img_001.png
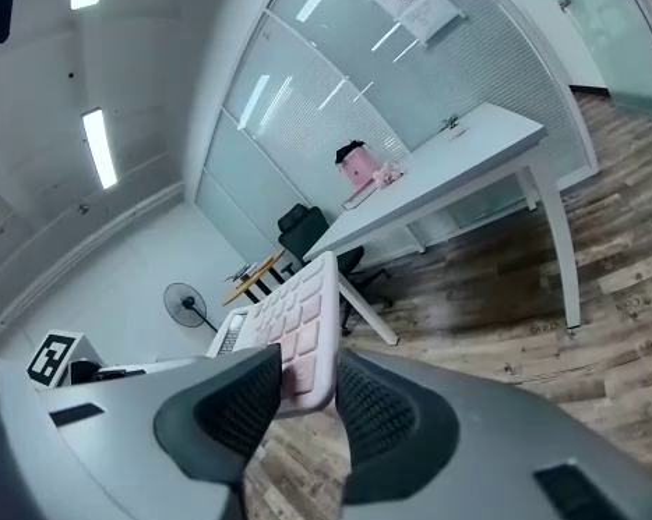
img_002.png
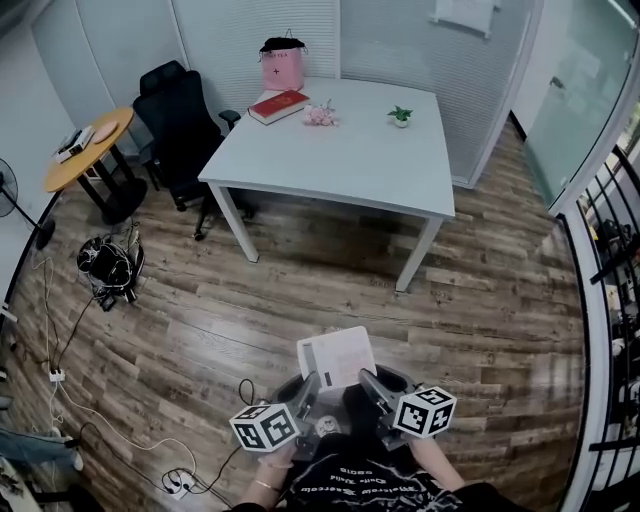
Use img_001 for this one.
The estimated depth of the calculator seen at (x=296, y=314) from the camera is 0.13 meters.
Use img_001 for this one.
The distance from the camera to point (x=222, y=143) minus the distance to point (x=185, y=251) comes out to -1.11 meters.
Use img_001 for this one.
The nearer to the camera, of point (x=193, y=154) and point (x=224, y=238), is point (x=193, y=154).
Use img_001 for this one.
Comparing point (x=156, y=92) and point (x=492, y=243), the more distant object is point (x=156, y=92).
